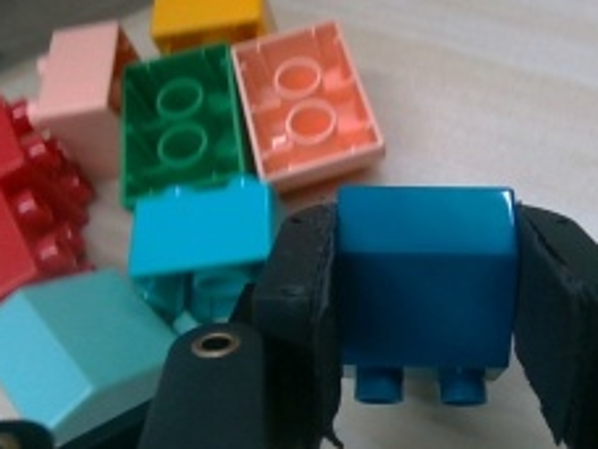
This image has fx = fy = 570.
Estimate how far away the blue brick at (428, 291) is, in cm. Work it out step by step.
True size: about 3.1 cm
Edge pixels: (428, 187), (428, 366)
Size in the image = 366 - 187 = 179 px
Depth = focal length * true size / size in the image = 570 * 3.1 / 179 = 9.9 cm
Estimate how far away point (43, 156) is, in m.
0.147
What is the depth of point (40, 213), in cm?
13.8
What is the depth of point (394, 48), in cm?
18.8
